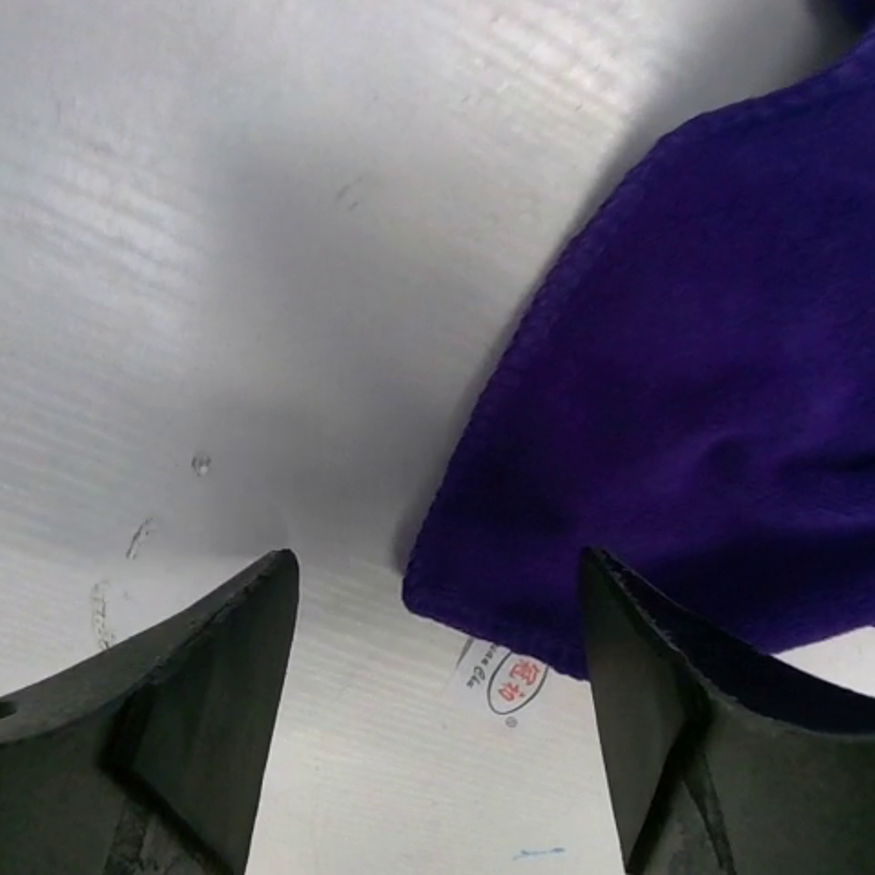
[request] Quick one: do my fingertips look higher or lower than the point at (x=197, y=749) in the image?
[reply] Higher.
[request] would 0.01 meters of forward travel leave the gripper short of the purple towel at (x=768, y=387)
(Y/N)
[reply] Y.
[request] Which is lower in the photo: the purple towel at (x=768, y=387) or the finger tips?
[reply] The finger tips.
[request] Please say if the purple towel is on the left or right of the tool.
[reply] Right.
